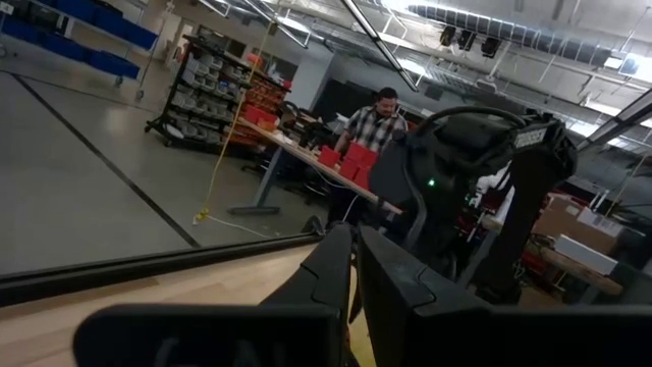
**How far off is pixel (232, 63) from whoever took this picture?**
4.24 meters

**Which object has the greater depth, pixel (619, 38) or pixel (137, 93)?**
Pixel (137, 93)

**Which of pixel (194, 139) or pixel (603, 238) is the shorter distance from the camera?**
Pixel (603, 238)

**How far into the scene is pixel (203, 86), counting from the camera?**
4.09 meters

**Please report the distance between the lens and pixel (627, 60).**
2.54 meters

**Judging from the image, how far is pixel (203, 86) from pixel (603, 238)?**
4.18 meters

